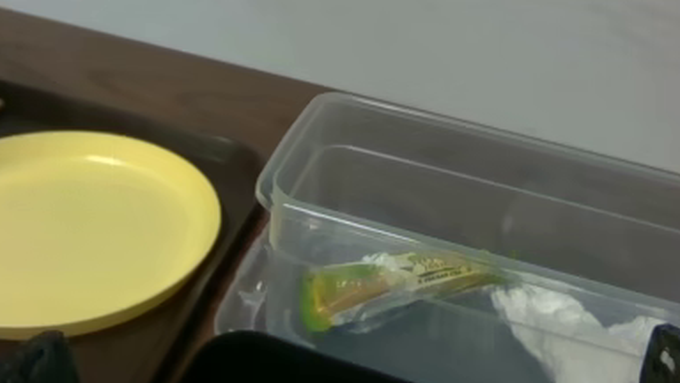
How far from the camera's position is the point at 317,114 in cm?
32.4

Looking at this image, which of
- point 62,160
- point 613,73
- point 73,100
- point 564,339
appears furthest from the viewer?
point 613,73

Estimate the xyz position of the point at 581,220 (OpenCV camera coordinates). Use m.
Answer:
(0.156, 0.019, 0.369)

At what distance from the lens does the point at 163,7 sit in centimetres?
61.4

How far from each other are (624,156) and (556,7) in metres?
0.175

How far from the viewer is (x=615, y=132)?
580mm

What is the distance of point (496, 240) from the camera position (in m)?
0.392

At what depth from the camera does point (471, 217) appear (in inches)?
15.14

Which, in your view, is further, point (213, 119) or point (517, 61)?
point (517, 61)

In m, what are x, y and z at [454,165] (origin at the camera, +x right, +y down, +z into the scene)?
(0.073, -0.016, 0.364)

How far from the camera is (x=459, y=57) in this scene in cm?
57.5

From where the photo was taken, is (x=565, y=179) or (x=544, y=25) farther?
(x=544, y=25)

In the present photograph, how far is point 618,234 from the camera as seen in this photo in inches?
14.46

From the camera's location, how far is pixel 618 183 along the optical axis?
348 mm

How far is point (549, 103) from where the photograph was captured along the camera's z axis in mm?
579

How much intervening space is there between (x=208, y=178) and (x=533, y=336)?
254mm

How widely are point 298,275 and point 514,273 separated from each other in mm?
105

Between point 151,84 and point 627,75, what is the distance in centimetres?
46.1

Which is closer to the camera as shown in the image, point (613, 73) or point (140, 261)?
point (140, 261)

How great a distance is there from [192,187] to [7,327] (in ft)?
0.487

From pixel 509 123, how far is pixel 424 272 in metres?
0.379

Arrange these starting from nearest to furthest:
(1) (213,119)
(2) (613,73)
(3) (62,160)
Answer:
(3) (62,160), (1) (213,119), (2) (613,73)

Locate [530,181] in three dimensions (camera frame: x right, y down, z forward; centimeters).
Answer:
(12.0, -0.6, 36.1)
